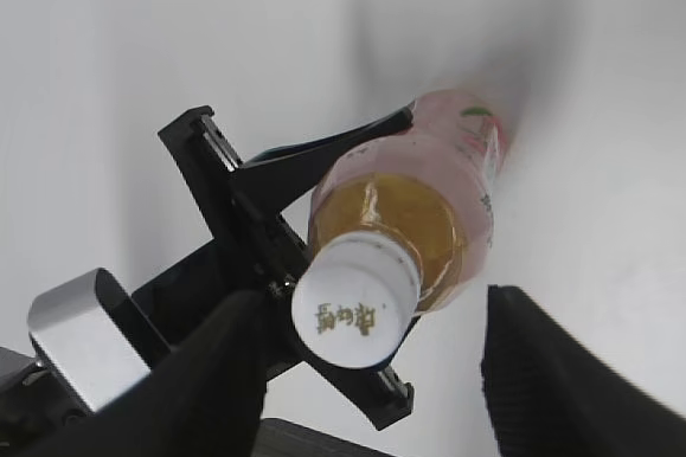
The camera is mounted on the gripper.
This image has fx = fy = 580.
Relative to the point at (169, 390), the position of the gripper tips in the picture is higher.
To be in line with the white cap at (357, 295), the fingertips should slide 0.4 cm left.
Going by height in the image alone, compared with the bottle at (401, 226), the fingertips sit lower.
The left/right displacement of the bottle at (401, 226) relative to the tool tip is 0.8 cm right.
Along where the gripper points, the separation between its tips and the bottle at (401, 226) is 5.1 cm.
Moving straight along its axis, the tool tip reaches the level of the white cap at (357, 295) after 2.2 cm.
